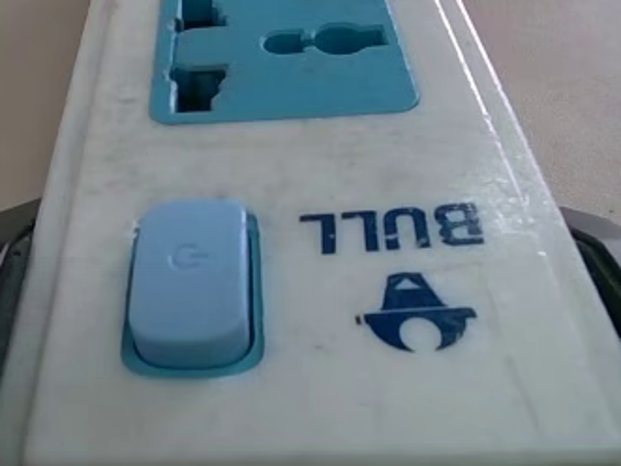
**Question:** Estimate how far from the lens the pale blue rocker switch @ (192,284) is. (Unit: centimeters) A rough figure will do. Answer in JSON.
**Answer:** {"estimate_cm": 7}

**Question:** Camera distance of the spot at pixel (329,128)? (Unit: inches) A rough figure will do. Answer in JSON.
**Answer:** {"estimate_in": 3}

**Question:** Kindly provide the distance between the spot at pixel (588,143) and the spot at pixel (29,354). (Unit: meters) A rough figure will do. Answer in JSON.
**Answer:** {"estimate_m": 0.11}

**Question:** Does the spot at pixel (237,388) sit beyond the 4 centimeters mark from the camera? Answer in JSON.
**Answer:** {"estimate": true}

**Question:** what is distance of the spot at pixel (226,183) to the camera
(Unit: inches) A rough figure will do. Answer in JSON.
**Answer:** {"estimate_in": 3}

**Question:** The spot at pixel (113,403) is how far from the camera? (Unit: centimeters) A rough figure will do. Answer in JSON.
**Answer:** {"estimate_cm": 6}

